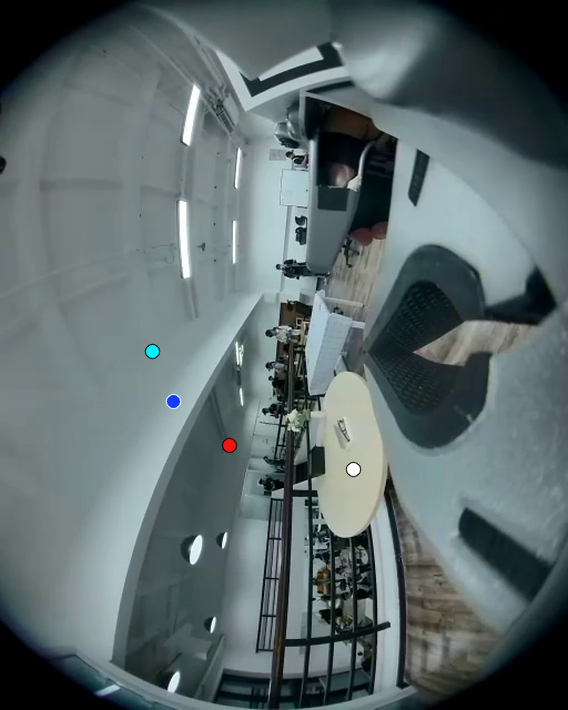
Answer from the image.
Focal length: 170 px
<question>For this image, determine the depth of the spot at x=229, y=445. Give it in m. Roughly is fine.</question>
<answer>5.7 metres</answer>
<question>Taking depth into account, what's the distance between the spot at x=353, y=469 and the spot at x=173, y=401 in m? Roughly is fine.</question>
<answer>2.0 metres</answer>
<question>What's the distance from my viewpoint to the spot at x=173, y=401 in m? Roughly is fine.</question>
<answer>1.7 metres</answer>
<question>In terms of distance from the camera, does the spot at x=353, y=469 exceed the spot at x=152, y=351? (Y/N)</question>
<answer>N</answer>
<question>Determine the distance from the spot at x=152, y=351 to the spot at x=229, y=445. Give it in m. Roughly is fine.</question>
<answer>4.8 metres</answer>
